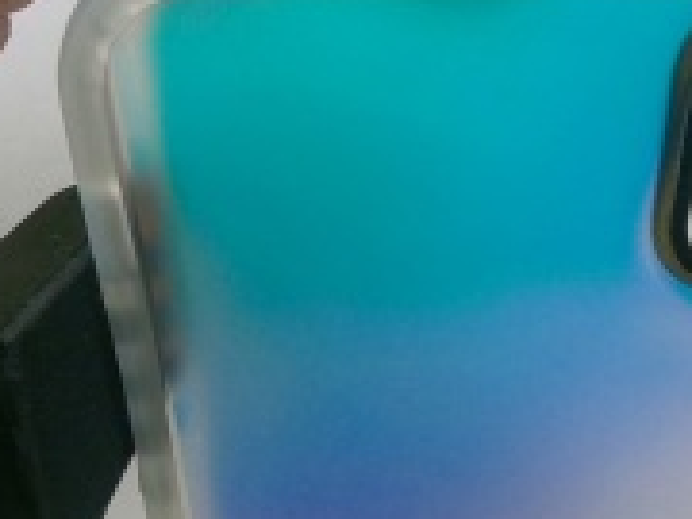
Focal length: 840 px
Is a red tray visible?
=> no
